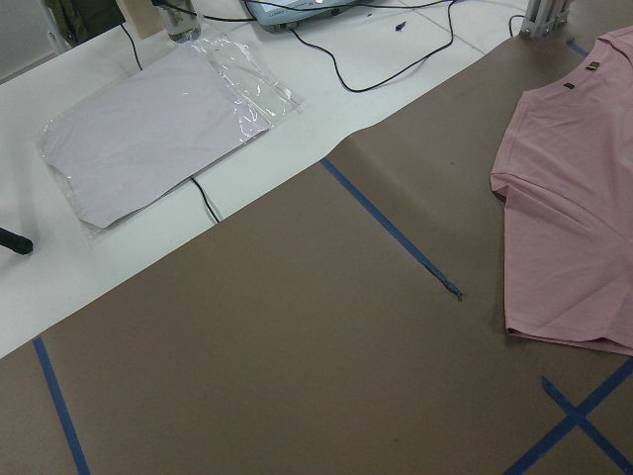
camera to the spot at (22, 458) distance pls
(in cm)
45.6 cm
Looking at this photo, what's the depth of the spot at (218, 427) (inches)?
17.7 in
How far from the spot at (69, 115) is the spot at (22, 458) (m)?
0.628 m
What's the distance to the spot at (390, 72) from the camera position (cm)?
82.9 cm
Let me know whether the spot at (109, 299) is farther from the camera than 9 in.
yep
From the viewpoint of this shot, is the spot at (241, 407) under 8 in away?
nope
